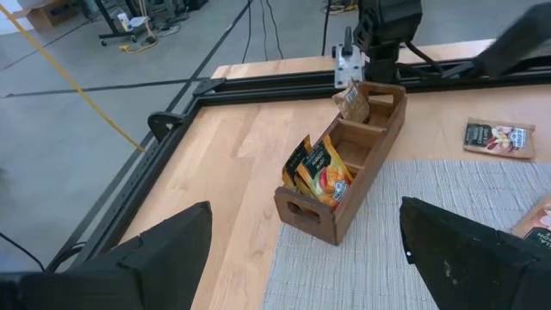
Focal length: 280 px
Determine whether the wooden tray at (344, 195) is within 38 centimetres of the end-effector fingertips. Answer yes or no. yes
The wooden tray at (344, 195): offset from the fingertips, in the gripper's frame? 6.2 centimetres to the right, then 8.5 centimetres down, then 17.4 centimetres forward
